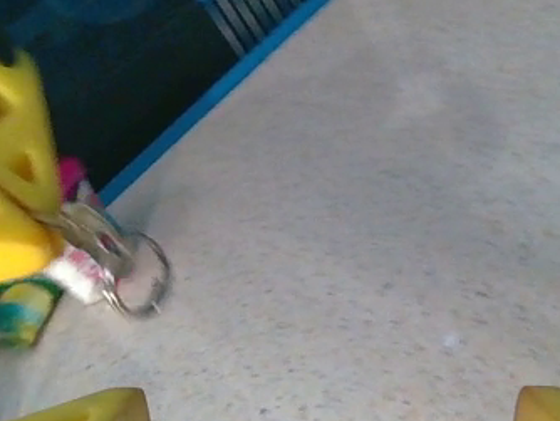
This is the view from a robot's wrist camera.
Tell me the distance from the viewpoint to the surface at (349, 287). -> Roughly 16.6 inches.
In three-dimensional space, how far apart are the surface at (31, 388) and the surface at (455, 155)? -> Roughly 14.8 inches.
I'd like to know the distance between the surface at (274, 420) and the surface at (445, 257). -> Roughly 5.5 inches.
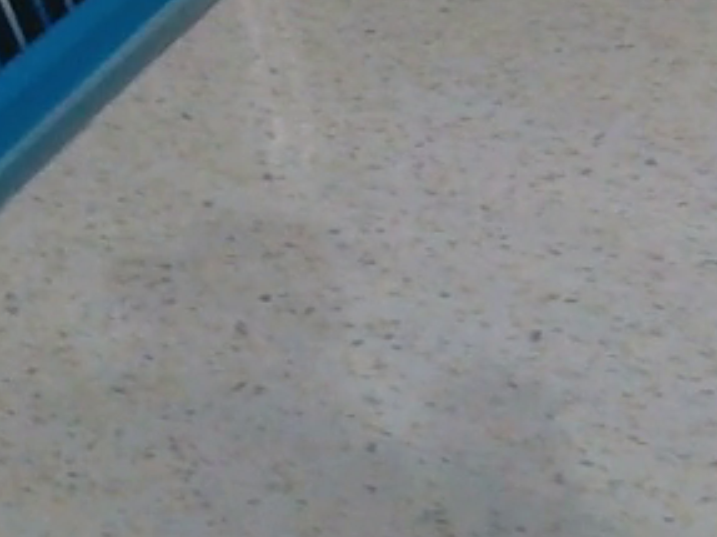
Tell me the distance from the viewpoint to the surface at (543, 236). -> Roughly 14.5 inches.
In three-dimensional space, how far apart are the surface at (533, 523) and the surface at (281, 310)? -> Roughly 4.8 inches.
I'd like to know the distance between the surface at (583, 523) and the surface at (123, 243). -> Roughly 8.2 inches.
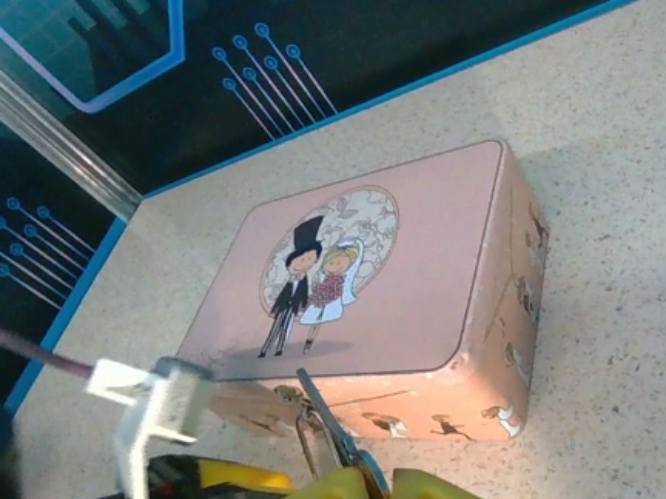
Tell me the distance from the viewpoint to the surface at (19, 40). -> Roughly 33.4 inches.
In three-dimensional space, how far apart are the surface at (472, 60) and the surface at (364, 76)? -> Roughly 5.4 inches.
I'd like to know the distance between the surface at (19, 40) and the surface at (270, 344). -> Roughly 26.9 inches.
